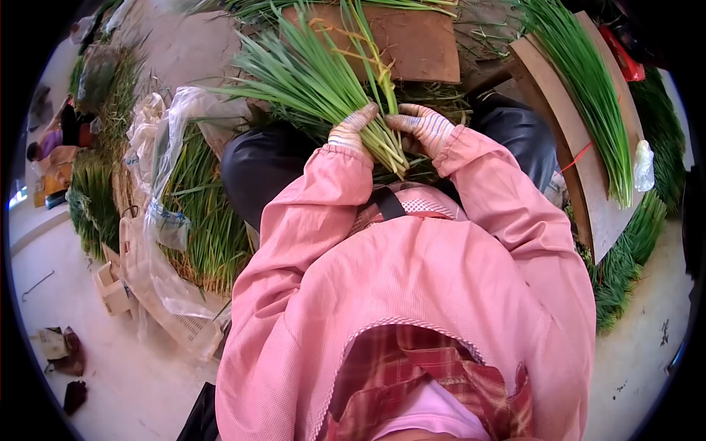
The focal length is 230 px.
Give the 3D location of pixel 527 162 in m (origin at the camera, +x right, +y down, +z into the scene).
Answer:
(0.273, -0.097, 0.272)

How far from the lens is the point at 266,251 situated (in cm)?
27.5

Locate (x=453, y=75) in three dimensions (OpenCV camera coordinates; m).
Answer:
(0.176, -0.266, 0.313)

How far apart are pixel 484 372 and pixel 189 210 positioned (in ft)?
2.243

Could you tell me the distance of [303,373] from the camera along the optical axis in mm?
138

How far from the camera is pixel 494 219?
26.5 cm

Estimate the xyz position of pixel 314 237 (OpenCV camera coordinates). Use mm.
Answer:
(-55, 18, 295)

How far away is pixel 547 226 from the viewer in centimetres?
19.7

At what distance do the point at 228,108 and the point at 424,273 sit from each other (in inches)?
23.58

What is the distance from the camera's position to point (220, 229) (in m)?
0.521

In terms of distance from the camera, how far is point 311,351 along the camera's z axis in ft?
0.489

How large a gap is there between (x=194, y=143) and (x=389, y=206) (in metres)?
0.543

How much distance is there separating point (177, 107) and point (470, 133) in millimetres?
627

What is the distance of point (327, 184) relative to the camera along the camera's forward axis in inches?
11.80

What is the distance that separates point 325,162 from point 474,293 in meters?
0.239

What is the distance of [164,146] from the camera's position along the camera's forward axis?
46.0 cm

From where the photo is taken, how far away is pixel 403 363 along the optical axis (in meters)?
0.139

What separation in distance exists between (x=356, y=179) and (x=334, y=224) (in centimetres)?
6.9
